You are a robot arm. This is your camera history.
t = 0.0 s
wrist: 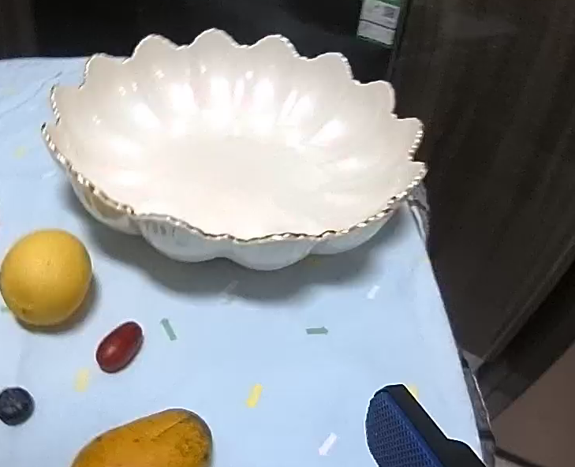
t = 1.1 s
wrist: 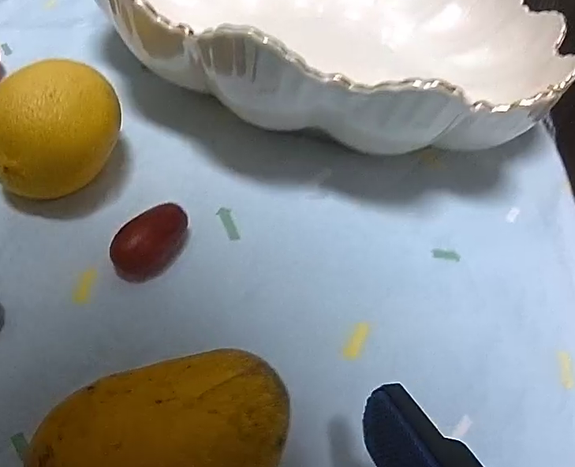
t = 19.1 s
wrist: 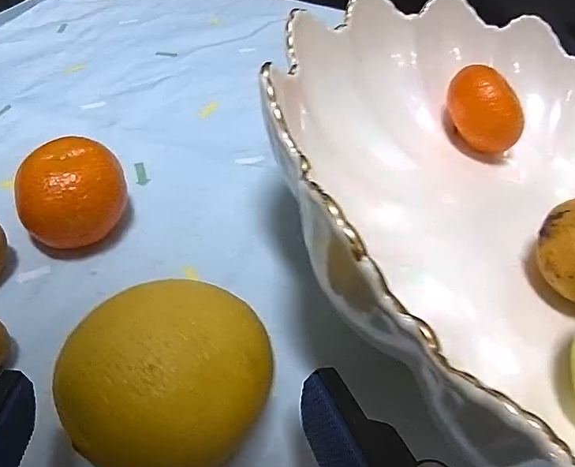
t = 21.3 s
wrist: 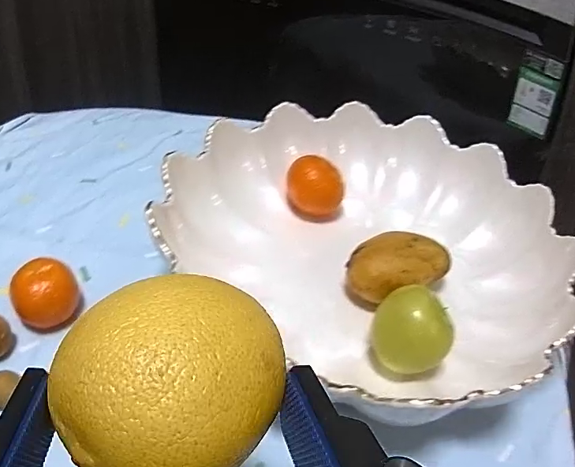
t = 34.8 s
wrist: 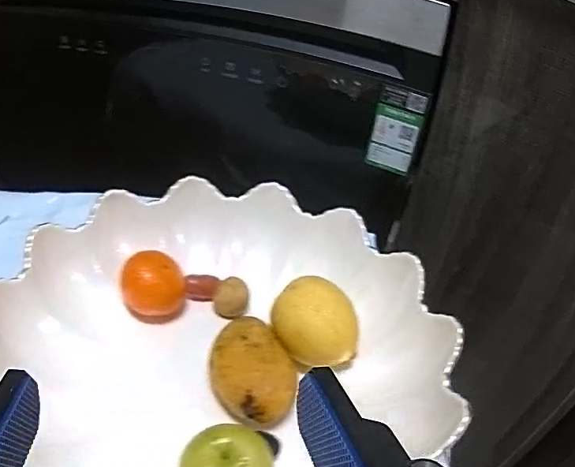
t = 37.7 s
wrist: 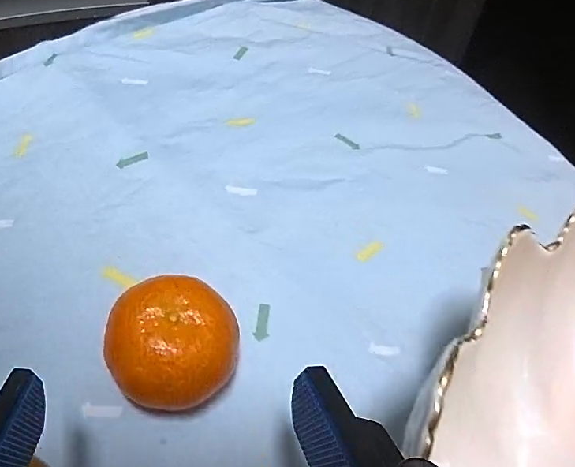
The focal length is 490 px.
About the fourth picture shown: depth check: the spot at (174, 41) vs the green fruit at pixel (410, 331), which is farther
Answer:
the spot at (174, 41)
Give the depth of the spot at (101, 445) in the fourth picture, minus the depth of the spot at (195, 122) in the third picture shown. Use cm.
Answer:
-15.8 centimeters
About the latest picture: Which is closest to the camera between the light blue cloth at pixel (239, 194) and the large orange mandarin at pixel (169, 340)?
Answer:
the large orange mandarin
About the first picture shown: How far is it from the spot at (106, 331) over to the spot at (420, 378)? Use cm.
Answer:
19.1 centimeters
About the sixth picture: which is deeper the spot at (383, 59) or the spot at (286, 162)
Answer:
the spot at (383, 59)
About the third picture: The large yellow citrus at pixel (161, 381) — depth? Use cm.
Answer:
9.8 centimeters
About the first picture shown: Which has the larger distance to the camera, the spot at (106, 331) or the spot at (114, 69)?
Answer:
the spot at (114, 69)
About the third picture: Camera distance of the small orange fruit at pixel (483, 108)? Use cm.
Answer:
22.8 centimeters
